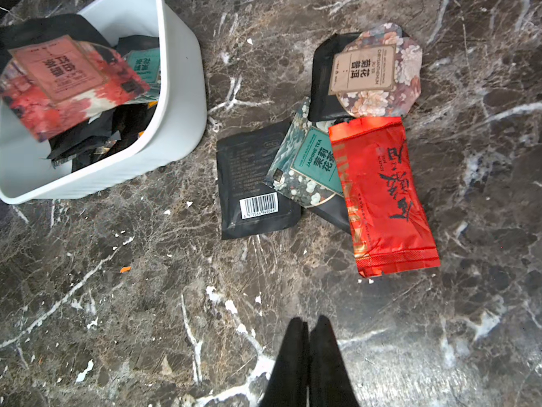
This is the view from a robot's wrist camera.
(1) From the camera's view, which side of the gripper, right or left, is opposite the side the barcode is on?
Solution: right
(2) Suppose a grasp at the current spot misses the barcode. Seen from the camera, which side of the barcode did the empty grasp land on, left or right?
Solution: right
